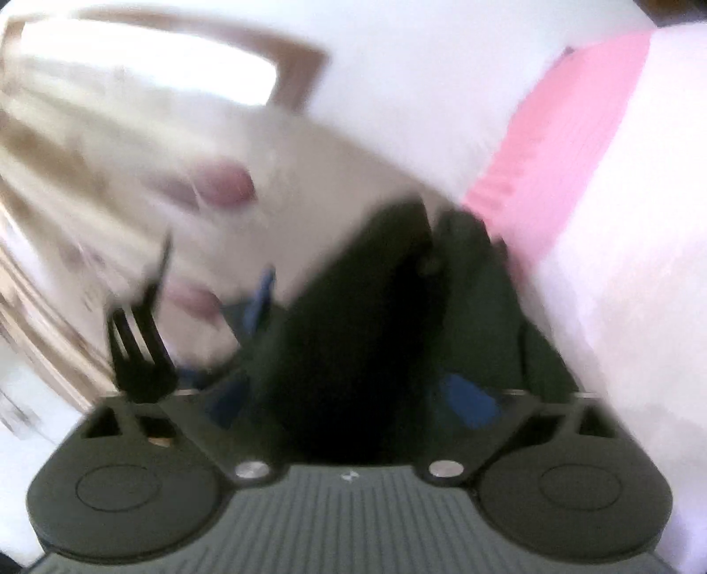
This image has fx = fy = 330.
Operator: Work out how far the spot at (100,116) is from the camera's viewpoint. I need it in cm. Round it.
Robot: Looks like 51 centimeters.
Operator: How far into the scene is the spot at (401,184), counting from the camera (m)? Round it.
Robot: Looks like 0.56 meters.
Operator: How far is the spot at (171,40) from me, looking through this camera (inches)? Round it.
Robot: Roughly 19 inches.
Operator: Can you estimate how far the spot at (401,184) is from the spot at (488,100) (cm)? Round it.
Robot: Close to 22 centimeters.
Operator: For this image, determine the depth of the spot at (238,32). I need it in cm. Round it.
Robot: Its depth is about 46 centimeters.
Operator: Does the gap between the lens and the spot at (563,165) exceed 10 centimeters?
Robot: yes
